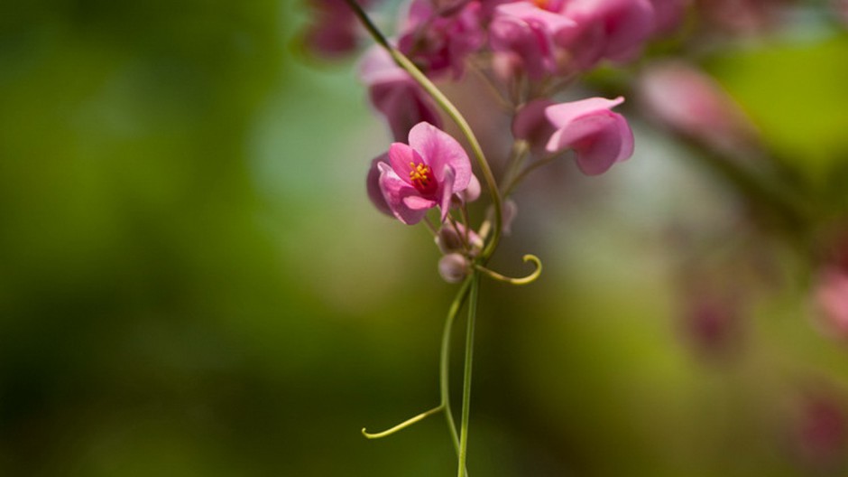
What is the longest dimension of the pink flower at (x=578, y=131) in inches? Leave out the unit.
0.6
